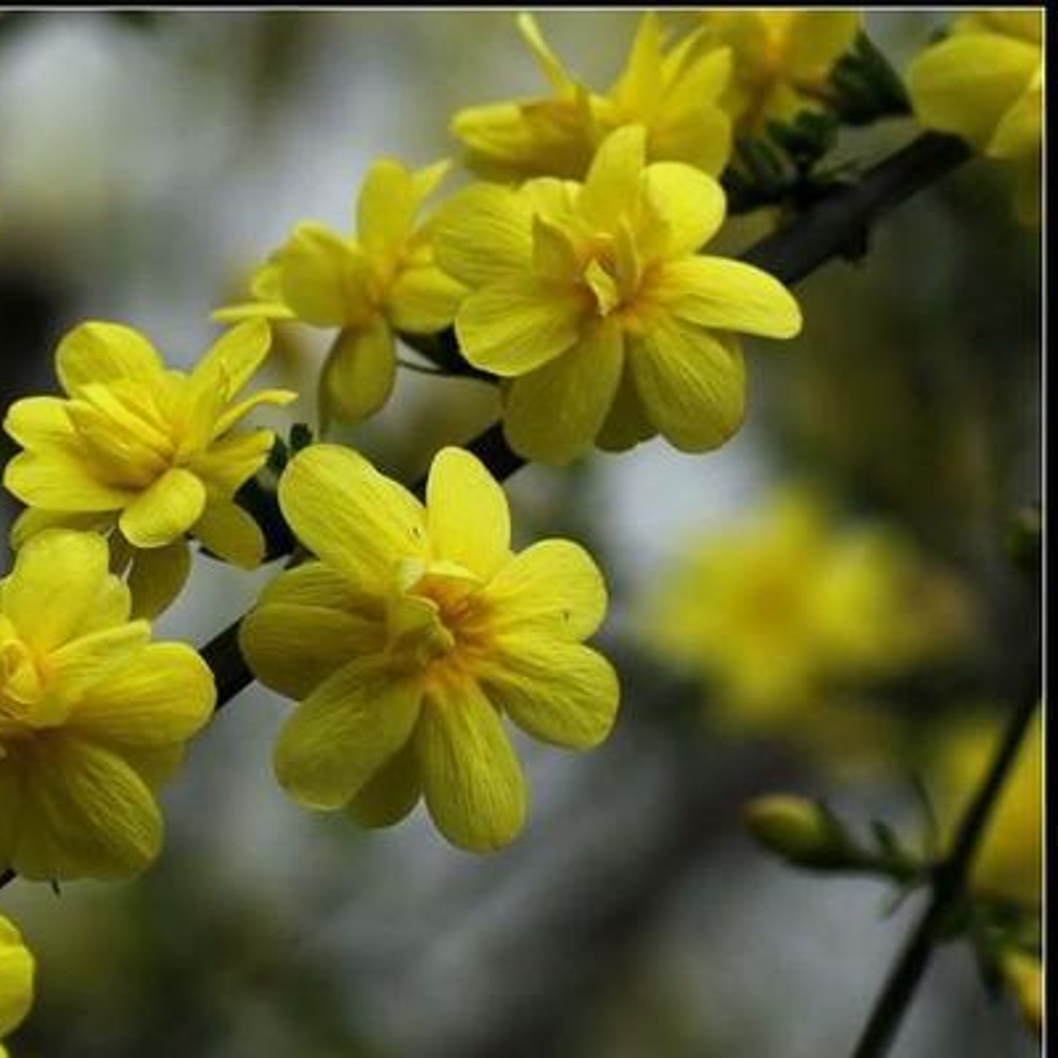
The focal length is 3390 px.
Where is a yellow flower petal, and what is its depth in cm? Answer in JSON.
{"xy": [469, 771], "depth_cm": 32.1}
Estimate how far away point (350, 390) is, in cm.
35.4
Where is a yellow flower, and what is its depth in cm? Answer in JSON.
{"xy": [424, 646], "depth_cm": 31.5}
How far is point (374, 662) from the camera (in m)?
0.319
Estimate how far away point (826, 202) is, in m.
0.364
